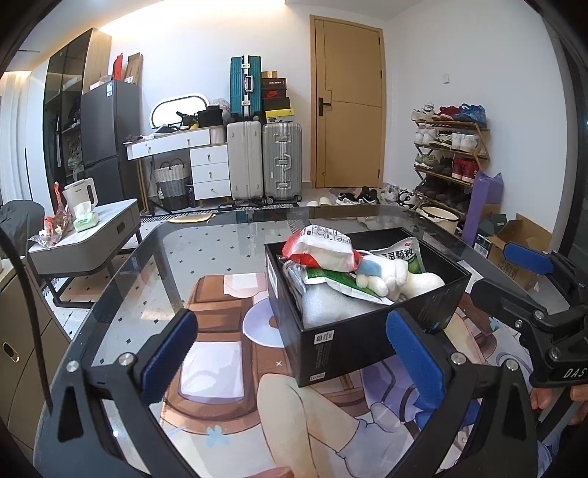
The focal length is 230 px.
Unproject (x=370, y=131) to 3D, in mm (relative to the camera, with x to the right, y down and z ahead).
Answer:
(924, -1346, 2324)

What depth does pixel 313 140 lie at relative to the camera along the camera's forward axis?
2.290 metres

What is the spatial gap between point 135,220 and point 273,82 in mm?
1667

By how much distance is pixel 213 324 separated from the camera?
220mm

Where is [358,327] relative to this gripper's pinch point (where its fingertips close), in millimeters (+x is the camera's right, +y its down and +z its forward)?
(43, 19, 7)

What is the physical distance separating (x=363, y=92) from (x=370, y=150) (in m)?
0.724

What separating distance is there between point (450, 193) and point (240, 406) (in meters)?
1.867

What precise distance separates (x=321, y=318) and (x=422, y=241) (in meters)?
0.163

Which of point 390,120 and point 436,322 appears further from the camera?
point 390,120

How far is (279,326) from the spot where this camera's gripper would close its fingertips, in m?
0.088

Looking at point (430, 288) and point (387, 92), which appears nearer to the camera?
point (430, 288)

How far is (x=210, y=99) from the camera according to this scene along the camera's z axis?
6.022 feet

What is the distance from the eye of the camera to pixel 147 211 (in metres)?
1.904

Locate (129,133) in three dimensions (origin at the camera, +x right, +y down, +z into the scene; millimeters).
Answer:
(-1634, -1108, 1610)

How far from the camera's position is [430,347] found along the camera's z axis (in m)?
0.069

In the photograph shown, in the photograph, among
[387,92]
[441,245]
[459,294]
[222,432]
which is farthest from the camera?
[387,92]

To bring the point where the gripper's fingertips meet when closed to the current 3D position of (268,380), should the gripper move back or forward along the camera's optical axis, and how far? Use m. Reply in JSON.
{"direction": "forward", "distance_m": 0.033}

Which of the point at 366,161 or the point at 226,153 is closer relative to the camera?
the point at 226,153

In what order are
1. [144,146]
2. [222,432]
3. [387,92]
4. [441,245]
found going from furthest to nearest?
[387,92] → [144,146] → [441,245] → [222,432]

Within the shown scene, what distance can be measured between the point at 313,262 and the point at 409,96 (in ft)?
8.292

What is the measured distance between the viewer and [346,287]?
16.9cm

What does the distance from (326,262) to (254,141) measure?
1851 millimetres

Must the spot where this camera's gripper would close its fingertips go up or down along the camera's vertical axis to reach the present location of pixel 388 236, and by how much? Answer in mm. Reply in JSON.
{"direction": "up", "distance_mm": 45}

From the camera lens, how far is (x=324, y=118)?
2189mm

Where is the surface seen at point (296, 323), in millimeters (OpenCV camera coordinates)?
(2, 48, 132)

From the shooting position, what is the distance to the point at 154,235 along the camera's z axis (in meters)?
0.439

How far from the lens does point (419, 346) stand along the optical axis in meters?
0.072
